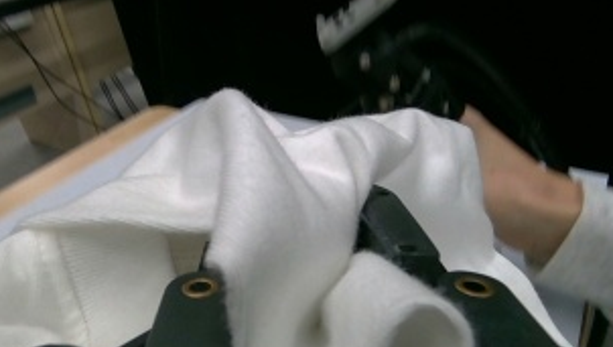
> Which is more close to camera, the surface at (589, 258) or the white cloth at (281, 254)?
The white cloth at (281, 254)
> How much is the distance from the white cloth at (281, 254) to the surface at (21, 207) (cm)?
45.6 centimeters
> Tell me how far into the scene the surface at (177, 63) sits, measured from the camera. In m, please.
1.396 meters
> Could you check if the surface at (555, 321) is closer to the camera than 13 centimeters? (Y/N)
N
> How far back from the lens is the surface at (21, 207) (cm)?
43.0 centimeters
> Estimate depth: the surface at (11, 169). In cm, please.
168.4 centimeters
